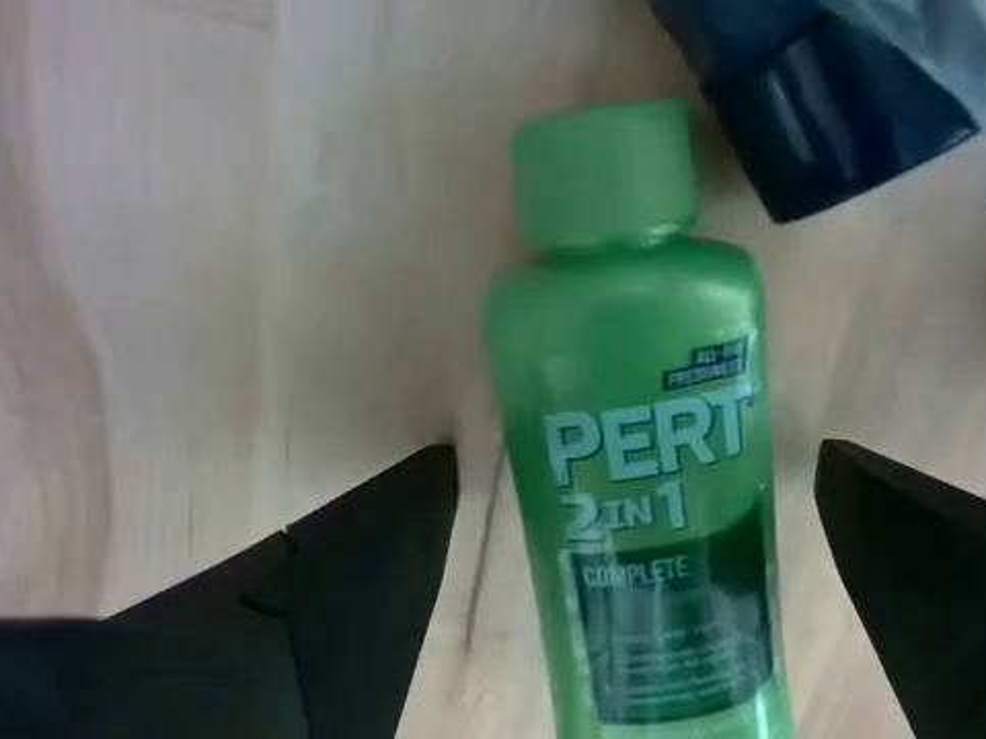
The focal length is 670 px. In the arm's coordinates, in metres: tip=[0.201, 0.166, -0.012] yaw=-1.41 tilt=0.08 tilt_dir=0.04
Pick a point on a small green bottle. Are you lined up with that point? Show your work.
Small green bottle: pixel (631, 452)
Going straight down, the gripper lands at: (651, 480)
Offset right in the image: about -0.005 m
Offset up in the image: about 0.017 m
Image right, in the arm's axes = (cos(yaw), sin(yaw)) = (cos(-1.41), sin(-1.41)) = (0.160, -0.987)
Image up, in the arm's axes = (-sin(yaw), cos(yaw)) = (0.987, 0.160)
Move = offset right * image right + offset up * image up = -0.005 * (0.160, -0.987) + 0.017 * (0.987, 0.160) = (0.016, 0.008) m
Target = tip + move = (0.201, 0.166) + (0.016, 0.008) = (0.217, 0.174) m
Length of the move = sqrt(0.016^2 + 0.008^2) = 0.018 m
Lined up (within 0.02 m)? 0.018 < 0.02, so yes
